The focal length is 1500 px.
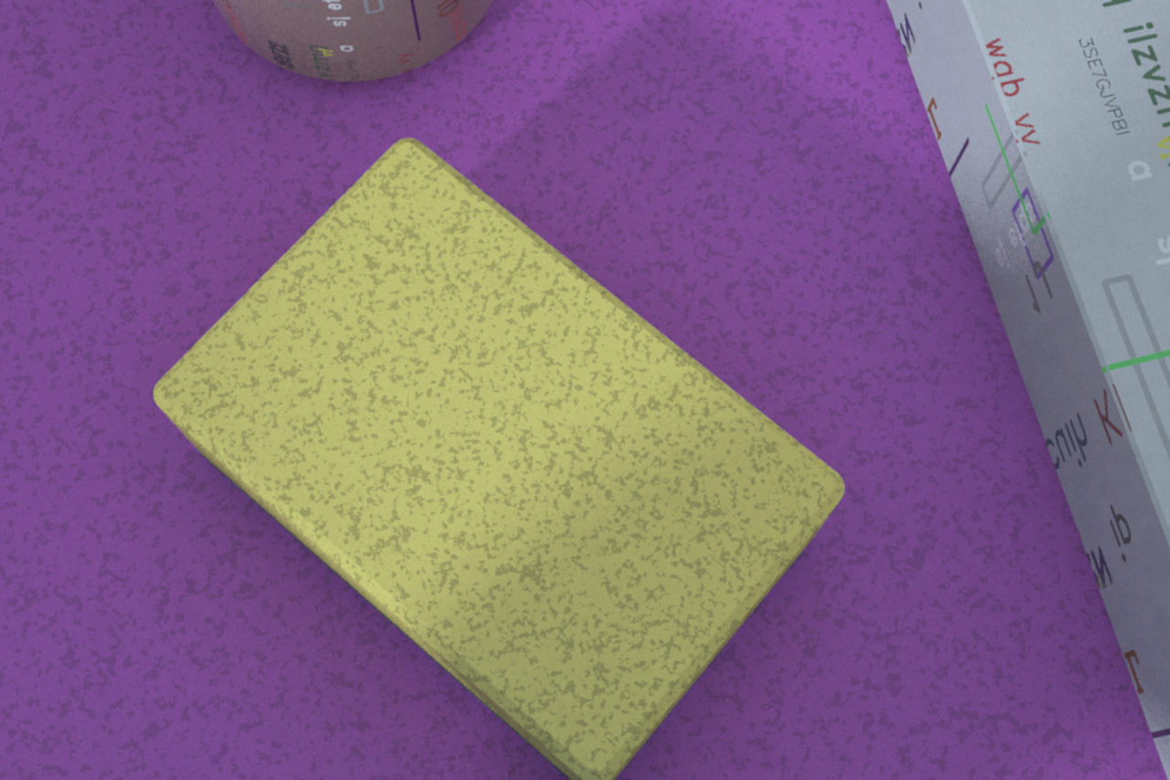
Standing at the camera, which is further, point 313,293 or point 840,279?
point 840,279

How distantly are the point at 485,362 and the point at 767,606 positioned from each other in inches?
3.05

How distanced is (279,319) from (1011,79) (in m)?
0.148

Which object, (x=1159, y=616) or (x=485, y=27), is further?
(x=485, y=27)

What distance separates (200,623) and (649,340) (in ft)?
0.351

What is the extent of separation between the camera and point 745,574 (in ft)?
0.863

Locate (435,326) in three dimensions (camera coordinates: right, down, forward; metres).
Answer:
(-0.028, -0.012, 0.277)

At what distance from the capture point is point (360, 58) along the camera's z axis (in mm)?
321

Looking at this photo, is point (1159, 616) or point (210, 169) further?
point (210, 169)

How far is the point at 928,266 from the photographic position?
32.3 cm

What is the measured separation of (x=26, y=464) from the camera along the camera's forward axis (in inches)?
12.16

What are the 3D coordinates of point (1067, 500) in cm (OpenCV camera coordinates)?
(9.8, 2.2, 30.7)

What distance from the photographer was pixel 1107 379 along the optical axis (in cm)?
27.5

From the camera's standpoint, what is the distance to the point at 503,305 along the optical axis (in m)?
0.278

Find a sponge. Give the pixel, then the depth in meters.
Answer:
(501, 458), 0.269 meters

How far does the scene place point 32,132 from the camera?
0.332 metres

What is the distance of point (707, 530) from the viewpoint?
0.265m

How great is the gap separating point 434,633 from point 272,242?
0.107 m
